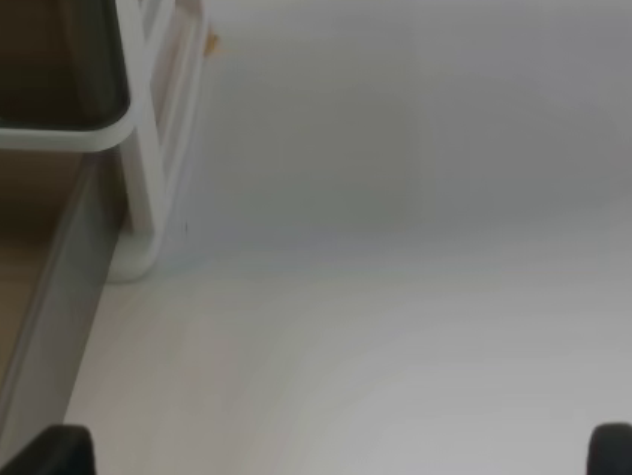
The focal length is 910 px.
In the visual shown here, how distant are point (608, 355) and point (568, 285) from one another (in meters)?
0.043

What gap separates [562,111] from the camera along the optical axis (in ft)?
1.830

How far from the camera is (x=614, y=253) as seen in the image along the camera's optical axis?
490mm

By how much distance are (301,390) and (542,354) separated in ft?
0.392

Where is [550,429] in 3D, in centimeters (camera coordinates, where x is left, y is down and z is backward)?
(-10.7, 8.8, -42.1)

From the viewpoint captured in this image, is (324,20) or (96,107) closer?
(96,107)

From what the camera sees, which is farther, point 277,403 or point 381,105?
point 381,105

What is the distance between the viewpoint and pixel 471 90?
565 mm

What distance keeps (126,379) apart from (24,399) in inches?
3.46

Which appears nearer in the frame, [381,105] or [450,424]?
[450,424]

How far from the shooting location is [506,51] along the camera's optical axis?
0.590m

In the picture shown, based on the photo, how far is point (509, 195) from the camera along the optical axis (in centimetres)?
51.1

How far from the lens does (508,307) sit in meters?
0.462

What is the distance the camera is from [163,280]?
459 mm

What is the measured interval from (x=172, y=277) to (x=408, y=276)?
4.73 inches

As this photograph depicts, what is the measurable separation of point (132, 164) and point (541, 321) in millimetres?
215

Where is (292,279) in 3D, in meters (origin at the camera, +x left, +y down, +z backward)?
(0.012, 0.021, -0.465)

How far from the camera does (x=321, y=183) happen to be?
0.507 m

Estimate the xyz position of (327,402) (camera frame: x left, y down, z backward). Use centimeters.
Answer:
(-0.5, 7.6, -42.2)

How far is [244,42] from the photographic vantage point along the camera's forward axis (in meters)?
0.579

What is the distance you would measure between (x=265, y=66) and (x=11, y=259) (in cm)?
20.5
